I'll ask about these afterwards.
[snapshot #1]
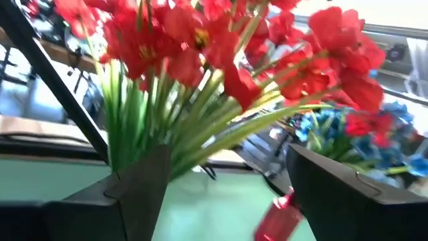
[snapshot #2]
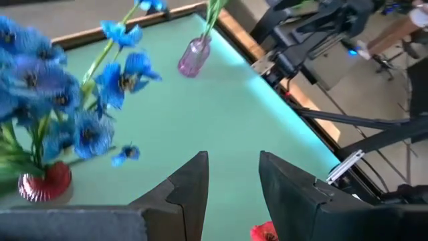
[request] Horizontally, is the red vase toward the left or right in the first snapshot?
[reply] right
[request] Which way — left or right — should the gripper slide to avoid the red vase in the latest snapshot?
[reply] right
